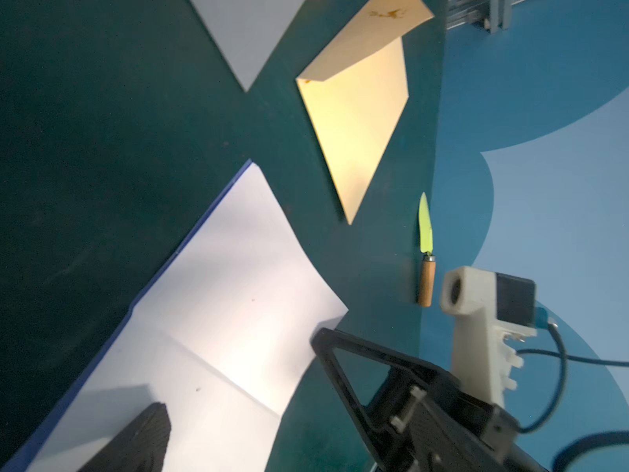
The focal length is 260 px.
Query: tcp to the smooth tan paper envelope along the approach axis, how far
Answer in metres.
Result: 0.16 m
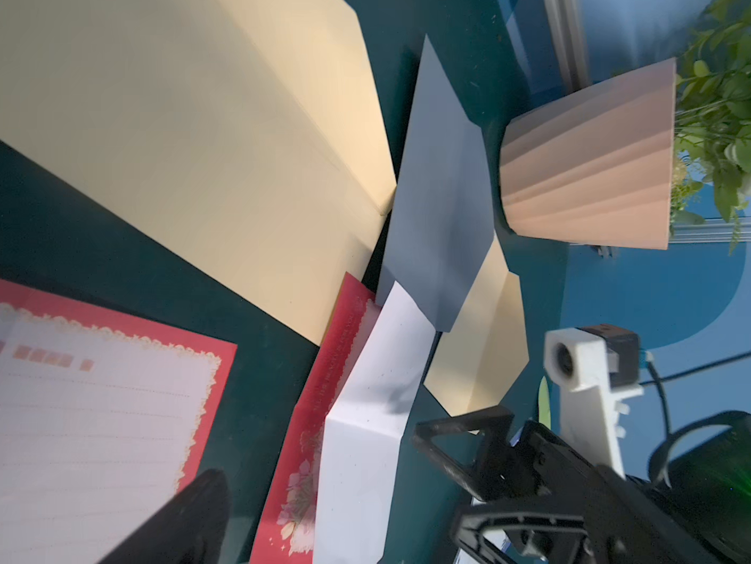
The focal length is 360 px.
Query: tcp to the paper seen at (x=367, y=416) along the approach axis, how far
Answer in metres.
Result: 0.13 m
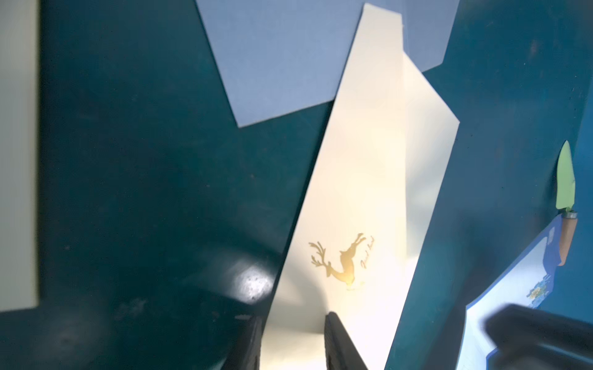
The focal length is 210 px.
Query: tcp to the paper seen at (x=279, y=44) along the approach axis, how far
Answer in metres.
Result: 0.03 m
